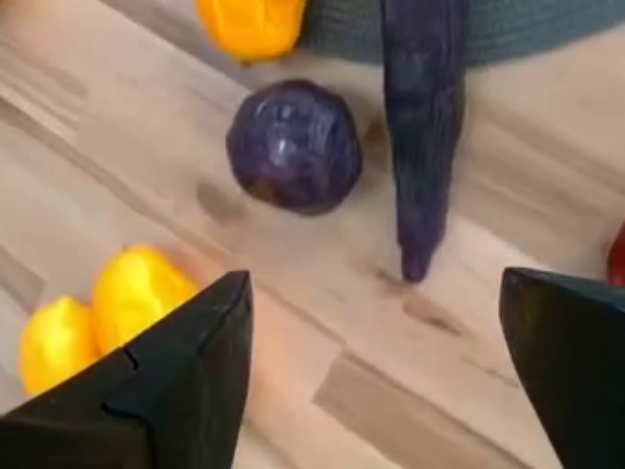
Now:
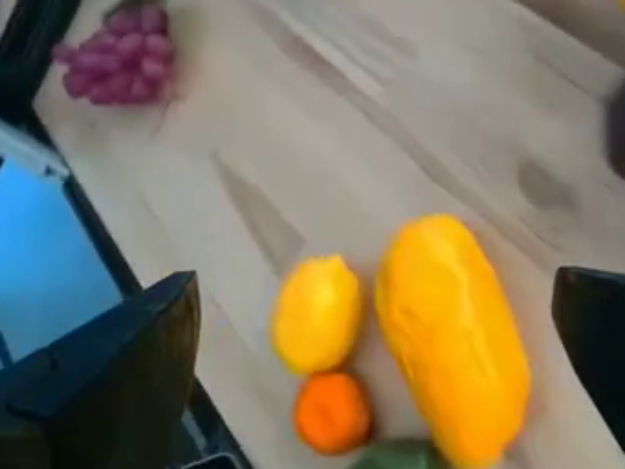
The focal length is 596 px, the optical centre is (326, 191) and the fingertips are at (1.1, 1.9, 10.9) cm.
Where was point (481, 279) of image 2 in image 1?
[173, 299]
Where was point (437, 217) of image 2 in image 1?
[132, 250]
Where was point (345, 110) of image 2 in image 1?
[46, 154]
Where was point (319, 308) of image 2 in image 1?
[55, 349]
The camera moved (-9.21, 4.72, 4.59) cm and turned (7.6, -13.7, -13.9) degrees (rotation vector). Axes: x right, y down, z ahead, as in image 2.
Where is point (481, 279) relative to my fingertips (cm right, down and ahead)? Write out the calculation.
Match in image 1: (173, 299)
Lens distortion: small
With the camera's turn undone = (173, 299) rotated by (-7.6, 13.7, 13.9) degrees = (285, 354)
Shift in x = 285 − 481 = -196 px
Pixels from centre = 285 − 326 = -41 px
Depth = (focal length × move right − pixels from centre × move ahead) / shift = (596 × (-9.21) − (-41) × 4.59) / (-196) = (-5489.16 − (-188.19)) / (-196) = -5300.97 / (-196) = 27.0 cm
Right of the camera = (x − centre x) × depth / focal length = (481 − 326) × 27.0 / 596 = 7.0 cm
Down from the camera = (y − centre y) × depth / focal length = (279 − 191) × 27.0 / 596 = 4.0 cm
From the fingertips = (right, down, depth) − fingertips = (7.0, 4.0, 27.0) − (1.1, 1.9, 10.9) = (5.9, 2.1, 16.1) cm
Would the fingertips close on that exact spot? no
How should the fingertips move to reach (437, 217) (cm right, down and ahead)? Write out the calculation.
Match in image 1: (132, 250)
Lens distortion: small
With the camera's turn undone = (132, 250) rotated by (-7.6, 13.7, 13.9) degrees = (260, 296)
Shift in x = 260 − 437 = -177 px
Pixels from centre = 260 − 326 = -66 px
Depth = (focal length × move right − pixels from centre × move ahead) / shift = (596 × (-9.21) − (-66) × 4.59) / (-177) = (-5489.16 − (-302.94)) / (-177) = -5186.22 / (-177) = 29.3 cm
Right of the camera = (x − centre x) × depth / focal length = (437 − 326) × 29.3 / 596 = 5.5 cm
Down from the camera = (y − centre y) × depth / focal length = (217 − 191) × 29.3 / 596 = 1.3 cm
From the fingertips = (right, down, depth) − fingertips = (5.5, 1.3, 29.3) − (1.1, 1.9, 10.9) = (4.4, -0.6, 18.4) cm
Would the fingertips close on that exact spot? no
